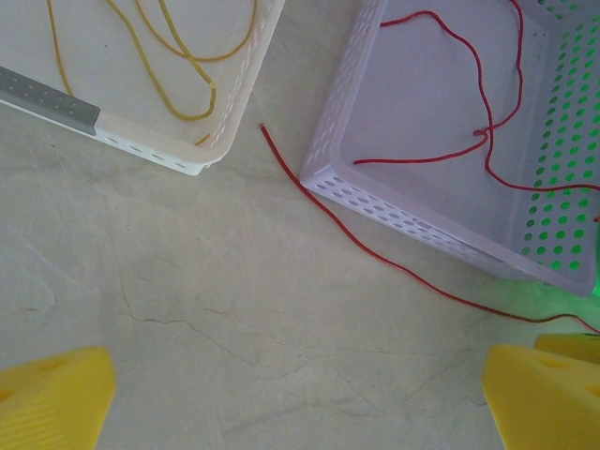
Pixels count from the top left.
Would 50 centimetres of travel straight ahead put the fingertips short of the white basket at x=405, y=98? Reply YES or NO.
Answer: NO
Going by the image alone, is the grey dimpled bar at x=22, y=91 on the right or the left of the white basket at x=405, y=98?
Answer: left
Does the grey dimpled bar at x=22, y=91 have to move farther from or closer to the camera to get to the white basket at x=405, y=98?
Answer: farther
